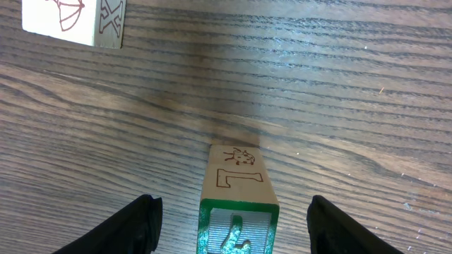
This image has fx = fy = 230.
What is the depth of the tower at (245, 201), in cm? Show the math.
Real size ≈ 2.9 cm
Edges: (200, 198), (279, 204)
Apparent size = √((279 - 200)² + (204 - 198)²) = 79 px
Depth = focal length · real size / apparent size = 230 · 2.9 / 79 = 8.4 cm
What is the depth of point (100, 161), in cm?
14.3
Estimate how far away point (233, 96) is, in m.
0.132
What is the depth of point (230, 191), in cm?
9.0
